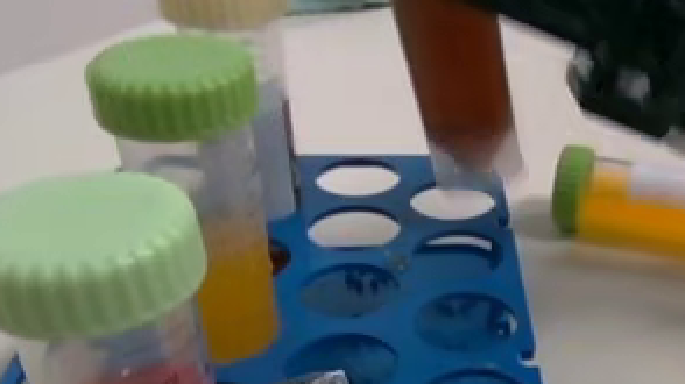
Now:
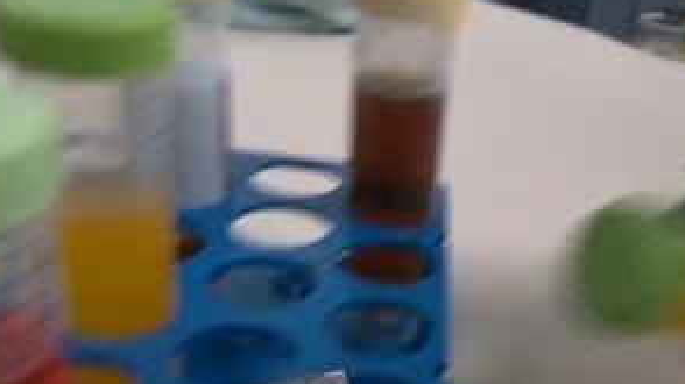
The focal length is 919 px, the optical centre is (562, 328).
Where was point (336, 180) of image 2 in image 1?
[397, 175]
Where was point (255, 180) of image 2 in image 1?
[321, 182]
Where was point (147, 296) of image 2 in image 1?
[255, 320]
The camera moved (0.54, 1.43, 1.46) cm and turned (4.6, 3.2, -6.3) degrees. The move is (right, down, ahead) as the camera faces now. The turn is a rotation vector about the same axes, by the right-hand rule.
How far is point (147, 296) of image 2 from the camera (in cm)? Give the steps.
In image 1: (255, 320)
Lens distortion: small
Without the rotation = (255, 320) rotated by (-4.6, -3.2, 6.3) degrees = (195, 357)
Disparity in y = 357 - 296 = 61 px
Pixels from centre = 357 - 328 = 29 px
Depth = (focal length * move down - pixels from centre * move ahead) / disparity = (919 * 1.43 - 29 * 1.46) / 61 = (1314.17 - 42.34) / 61 = 1271.83 / 61 = 20.8 cm
